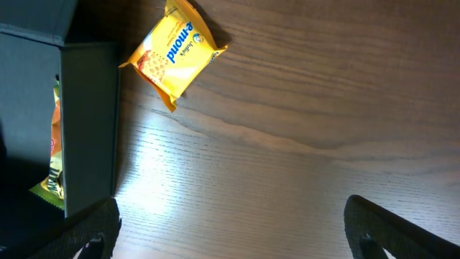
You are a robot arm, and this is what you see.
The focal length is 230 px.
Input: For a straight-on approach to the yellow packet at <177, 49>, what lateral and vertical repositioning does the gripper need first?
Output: left 4.1 cm; up 5.1 cm
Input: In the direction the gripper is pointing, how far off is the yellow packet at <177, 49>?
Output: 12.4 cm
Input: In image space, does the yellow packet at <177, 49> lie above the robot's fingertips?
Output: yes
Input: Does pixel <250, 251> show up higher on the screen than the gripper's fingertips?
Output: no
